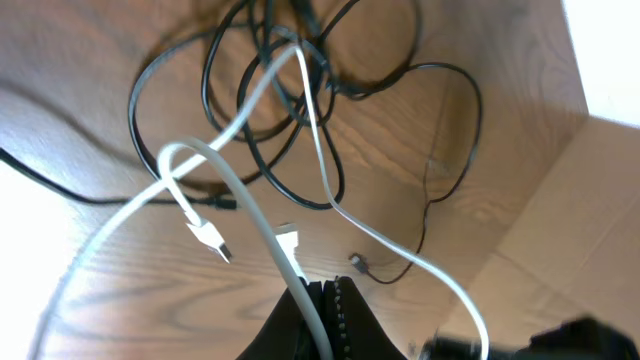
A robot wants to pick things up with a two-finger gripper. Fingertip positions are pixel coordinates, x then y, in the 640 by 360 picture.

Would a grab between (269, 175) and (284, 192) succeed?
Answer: No

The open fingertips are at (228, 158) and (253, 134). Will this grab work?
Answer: No

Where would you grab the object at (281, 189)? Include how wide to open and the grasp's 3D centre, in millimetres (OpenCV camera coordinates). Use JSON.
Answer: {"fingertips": [[266, 194], [288, 173]], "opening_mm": 29, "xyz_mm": [-45, 4, 326]}

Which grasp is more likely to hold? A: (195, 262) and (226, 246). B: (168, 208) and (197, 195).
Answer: B

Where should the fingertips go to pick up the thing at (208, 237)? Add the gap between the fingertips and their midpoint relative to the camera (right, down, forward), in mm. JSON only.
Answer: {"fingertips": [[174, 218], [209, 203]], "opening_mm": 32, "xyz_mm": [-115, 27, 287]}

